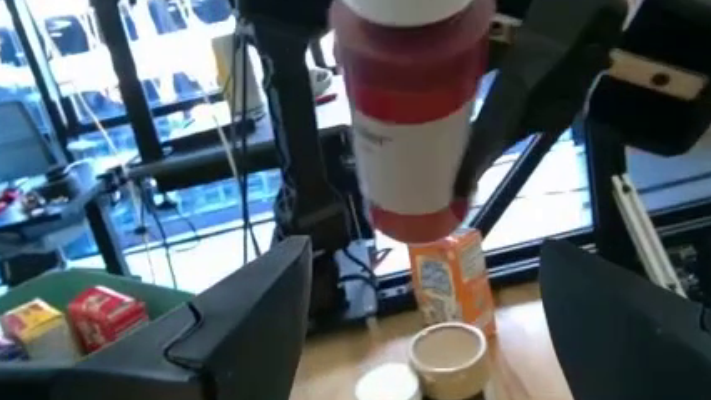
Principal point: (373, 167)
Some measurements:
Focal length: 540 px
If the gripper's fingertips are the origin and the axes are the camera's (x right, y down, z forward), what are the bottle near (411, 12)'s coordinates in cm?

[-0.3, -4.8, -0.8]

